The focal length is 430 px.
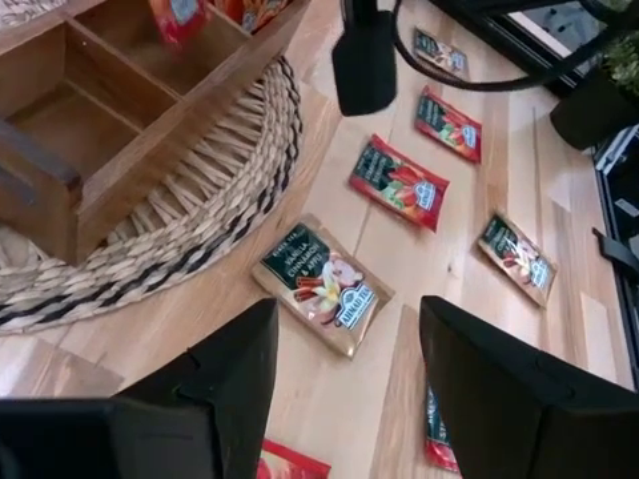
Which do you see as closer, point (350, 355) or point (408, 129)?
point (350, 355)

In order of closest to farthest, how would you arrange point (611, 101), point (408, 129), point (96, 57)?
point (96, 57) → point (408, 129) → point (611, 101)

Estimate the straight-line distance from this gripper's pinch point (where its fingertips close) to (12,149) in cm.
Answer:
13.0

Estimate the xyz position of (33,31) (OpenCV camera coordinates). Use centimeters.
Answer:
(-12.8, -9.3, 19.1)

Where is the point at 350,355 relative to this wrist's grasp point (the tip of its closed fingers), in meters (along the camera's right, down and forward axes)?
(0.009, 0.046, 0.136)

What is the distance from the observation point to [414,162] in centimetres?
36.4

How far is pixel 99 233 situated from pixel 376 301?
0.161m

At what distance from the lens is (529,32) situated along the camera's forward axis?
0.618 metres

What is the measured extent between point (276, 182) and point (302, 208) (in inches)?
0.95

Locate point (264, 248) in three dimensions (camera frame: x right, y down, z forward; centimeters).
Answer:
(-3.3, 0.5, 25.9)

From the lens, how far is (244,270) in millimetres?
245

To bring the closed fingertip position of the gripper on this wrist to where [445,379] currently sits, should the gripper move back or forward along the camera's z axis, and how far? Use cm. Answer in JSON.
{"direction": "back", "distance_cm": 1.9}

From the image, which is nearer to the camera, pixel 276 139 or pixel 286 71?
pixel 276 139

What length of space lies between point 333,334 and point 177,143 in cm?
13.5

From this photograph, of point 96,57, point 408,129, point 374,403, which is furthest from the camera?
point 408,129

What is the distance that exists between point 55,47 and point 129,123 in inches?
1.88

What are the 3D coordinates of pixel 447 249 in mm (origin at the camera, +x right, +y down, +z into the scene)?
(99, 8, 336)

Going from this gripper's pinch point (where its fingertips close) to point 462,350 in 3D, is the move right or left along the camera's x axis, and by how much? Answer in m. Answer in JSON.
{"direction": "right", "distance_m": 0.019}

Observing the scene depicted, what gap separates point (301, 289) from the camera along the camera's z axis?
251mm

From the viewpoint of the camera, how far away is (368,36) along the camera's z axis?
0.610 ft

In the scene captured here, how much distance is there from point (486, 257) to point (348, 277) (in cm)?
14.6

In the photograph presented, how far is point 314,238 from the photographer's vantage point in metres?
0.274

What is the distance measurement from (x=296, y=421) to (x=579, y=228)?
1.248 ft

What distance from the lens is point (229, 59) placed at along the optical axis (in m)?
0.242

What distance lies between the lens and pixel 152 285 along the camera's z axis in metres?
0.213

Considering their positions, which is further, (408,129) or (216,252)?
(408,129)

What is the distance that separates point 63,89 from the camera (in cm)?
22.6
